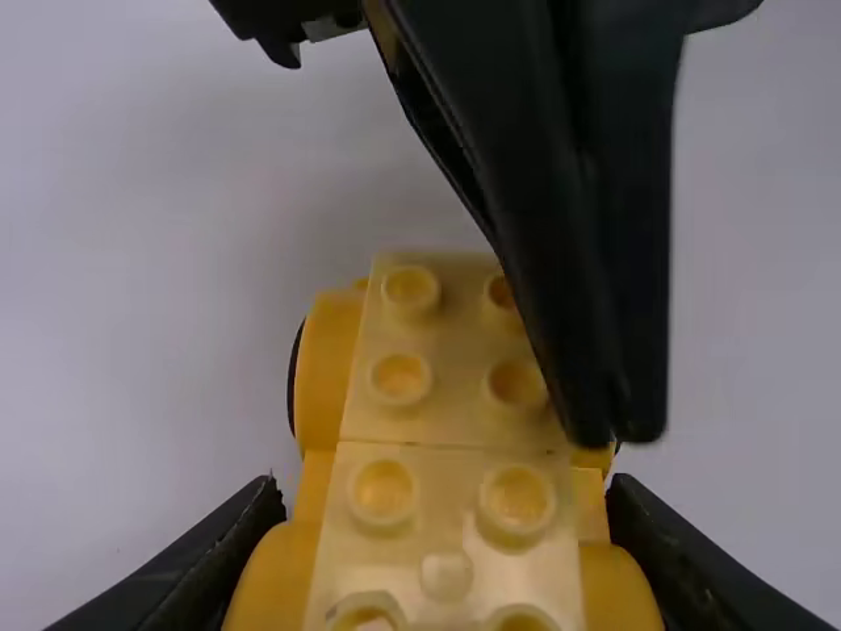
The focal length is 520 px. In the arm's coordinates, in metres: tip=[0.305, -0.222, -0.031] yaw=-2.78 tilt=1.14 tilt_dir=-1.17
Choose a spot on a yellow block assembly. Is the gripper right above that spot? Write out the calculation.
Yellow block assembly: pixel (447, 552)
Spot straight below the gripper: (434, 506)
Gap right in the image ≈ 0.003 m
Gap up in the image ≈ -0.016 m
Image right, in the arm's axes = (cos(yaw), sin(yaw)) = (cos(-2.78), sin(-2.78)) = (-0.935, -0.354)
Image up, in the arm's axes = (-sin(yaw), cos(yaw)) = (0.354, -0.935)
Move = gap right × image right + gap up × image up = 0.003 × (-0.935, -0.354) + (-0.016) × (0.354, -0.935) = (-0.008, 0.014) m
Goal = tip + move = (0.305, -0.222) + (-0.008, 0.014) = (0.297, -0.208) m
Distance to move = √((-0.008)² + 0.014²) = 0.016 m
Lined up (within 0.02 m)? 0.016 < 0.02, so yes
